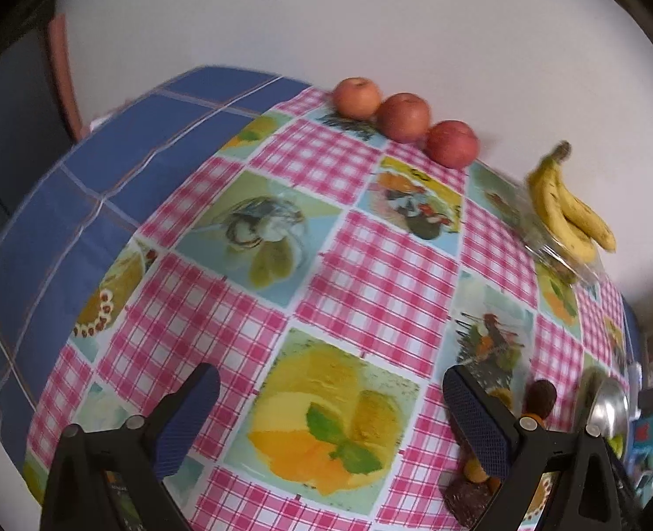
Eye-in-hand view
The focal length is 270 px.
Comparing the spot at (454, 345) with the spot at (113, 381), the object at greater depth is the spot at (454, 345).
In this image, the depth of the spot at (487, 114) is roughly 32.6 centimetres.
From the camera's viewpoint, the farther of the spot at (181, 191) and the spot at (216, 92) is the spot at (216, 92).
